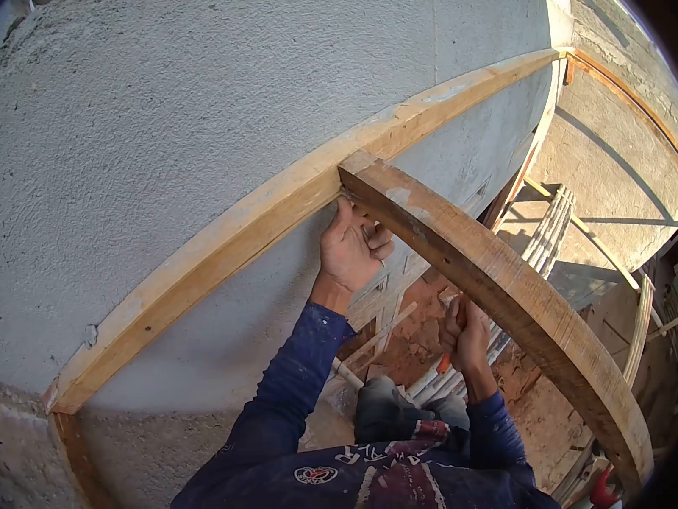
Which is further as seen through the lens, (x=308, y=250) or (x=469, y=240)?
(x=308, y=250)

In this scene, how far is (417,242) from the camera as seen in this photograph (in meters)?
0.26

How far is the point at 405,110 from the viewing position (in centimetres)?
31.4

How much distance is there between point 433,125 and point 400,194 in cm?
20.3

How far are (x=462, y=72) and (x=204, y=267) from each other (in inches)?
21.18

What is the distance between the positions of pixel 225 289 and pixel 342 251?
0.18 metres

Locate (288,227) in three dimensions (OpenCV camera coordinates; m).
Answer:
(-0.058, -0.032, 0.298)

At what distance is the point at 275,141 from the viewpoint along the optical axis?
9.85 inches

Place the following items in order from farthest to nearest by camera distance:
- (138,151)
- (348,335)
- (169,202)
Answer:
(348,335), (169,202), (138,151)

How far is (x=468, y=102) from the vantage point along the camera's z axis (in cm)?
37.2

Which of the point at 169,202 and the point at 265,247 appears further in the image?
the point at 265,247

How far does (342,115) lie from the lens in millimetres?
284

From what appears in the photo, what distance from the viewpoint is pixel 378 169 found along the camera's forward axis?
26.4 cm

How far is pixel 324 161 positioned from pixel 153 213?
191mm

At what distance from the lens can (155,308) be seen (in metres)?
0.23

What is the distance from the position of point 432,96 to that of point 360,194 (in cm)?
21.9

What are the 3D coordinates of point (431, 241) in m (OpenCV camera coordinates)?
(0.087, -0.013, 0.236)

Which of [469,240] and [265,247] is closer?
[469,240]

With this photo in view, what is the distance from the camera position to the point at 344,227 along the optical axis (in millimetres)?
342

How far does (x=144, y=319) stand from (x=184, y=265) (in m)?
0.08

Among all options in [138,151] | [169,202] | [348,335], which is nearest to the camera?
[138,151]

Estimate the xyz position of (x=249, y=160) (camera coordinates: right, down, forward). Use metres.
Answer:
(-0.091, -0.098, 0.246)

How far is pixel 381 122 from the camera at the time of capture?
304 millimetres
